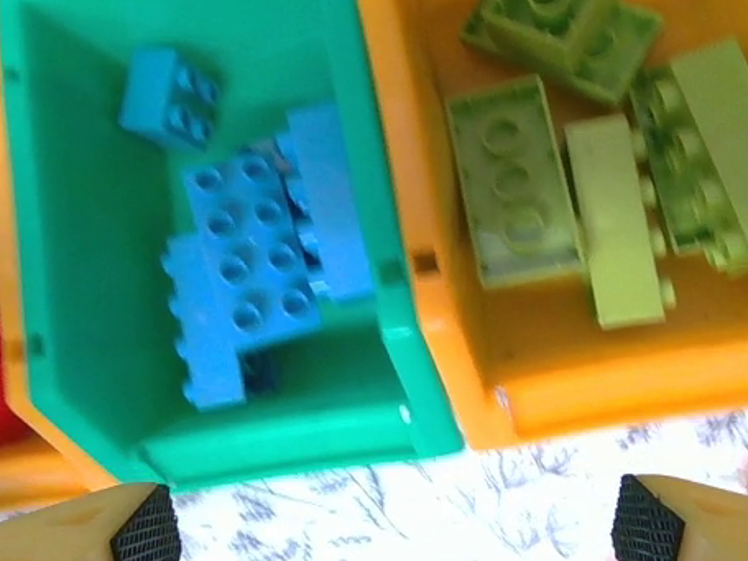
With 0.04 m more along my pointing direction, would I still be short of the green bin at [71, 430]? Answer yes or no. yes
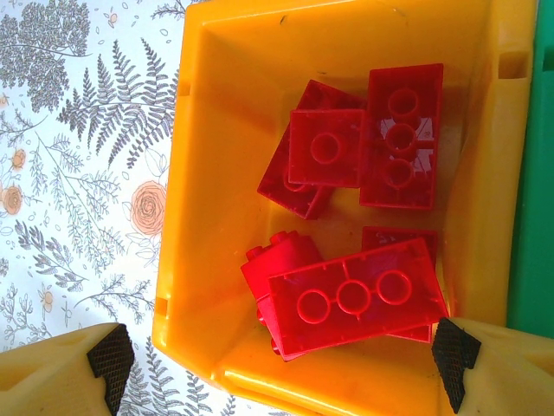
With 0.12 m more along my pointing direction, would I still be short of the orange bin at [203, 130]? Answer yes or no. no
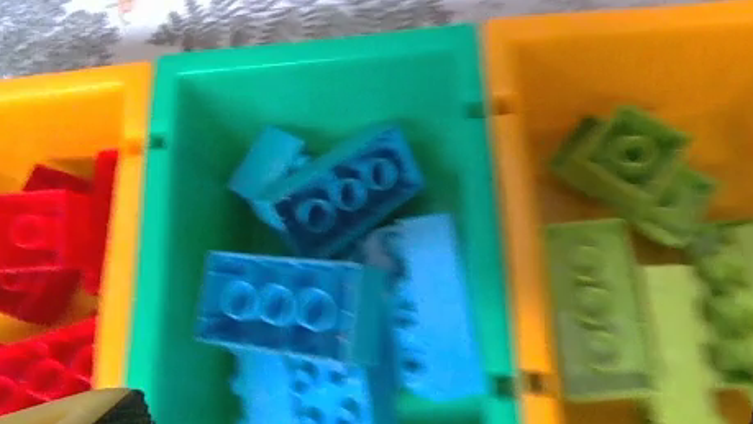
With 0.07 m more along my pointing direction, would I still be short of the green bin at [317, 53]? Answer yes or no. yes
